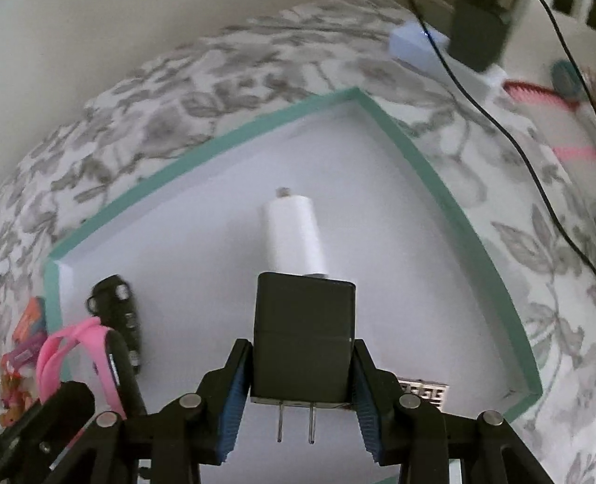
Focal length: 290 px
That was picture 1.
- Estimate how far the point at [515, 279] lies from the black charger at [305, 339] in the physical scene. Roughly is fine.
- 15 cm
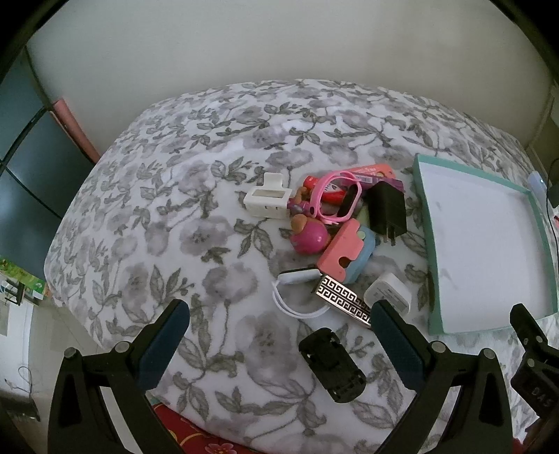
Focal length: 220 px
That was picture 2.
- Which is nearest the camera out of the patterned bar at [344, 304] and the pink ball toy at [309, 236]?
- the patterned bar
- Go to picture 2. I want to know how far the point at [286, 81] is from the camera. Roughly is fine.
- 46 cm
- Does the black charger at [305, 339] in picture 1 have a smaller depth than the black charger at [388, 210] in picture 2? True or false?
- true
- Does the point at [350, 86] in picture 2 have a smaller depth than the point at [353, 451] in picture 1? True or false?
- false
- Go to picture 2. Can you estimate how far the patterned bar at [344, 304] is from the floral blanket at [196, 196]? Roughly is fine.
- 26 cm
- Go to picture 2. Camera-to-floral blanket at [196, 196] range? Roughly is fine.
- 31 cm
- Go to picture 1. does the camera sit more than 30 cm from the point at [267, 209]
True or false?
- false
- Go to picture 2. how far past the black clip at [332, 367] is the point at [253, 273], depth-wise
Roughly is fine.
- 8 cm
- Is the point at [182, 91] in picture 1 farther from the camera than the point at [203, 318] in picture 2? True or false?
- true
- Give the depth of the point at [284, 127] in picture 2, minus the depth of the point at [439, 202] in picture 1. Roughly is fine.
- 18 cm
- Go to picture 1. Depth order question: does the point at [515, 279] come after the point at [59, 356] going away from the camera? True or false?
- true
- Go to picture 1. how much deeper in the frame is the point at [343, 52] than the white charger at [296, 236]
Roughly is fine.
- 12 cm
